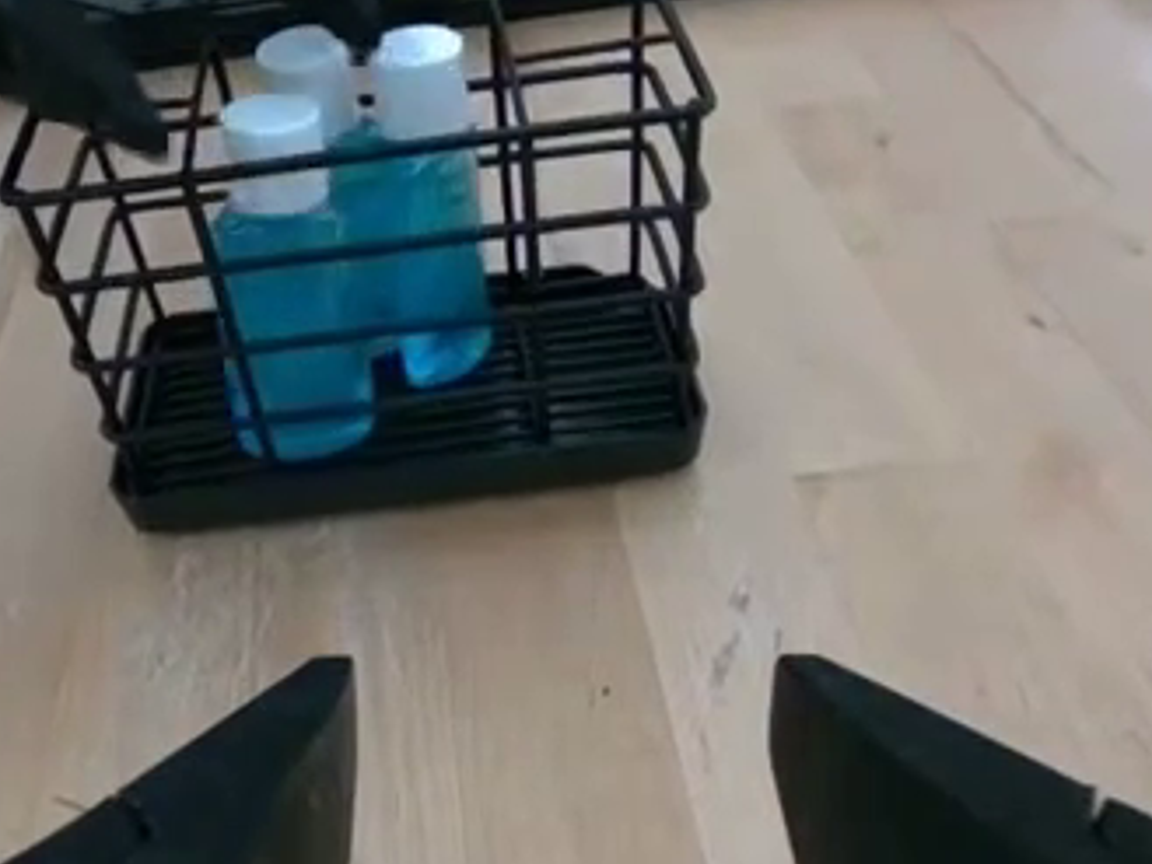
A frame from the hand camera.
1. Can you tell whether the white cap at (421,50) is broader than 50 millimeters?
No
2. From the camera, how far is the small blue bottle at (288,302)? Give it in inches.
10.2 inches
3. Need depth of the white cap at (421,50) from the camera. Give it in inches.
10.2 inches
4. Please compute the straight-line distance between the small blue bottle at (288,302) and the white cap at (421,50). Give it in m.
0.066 meters
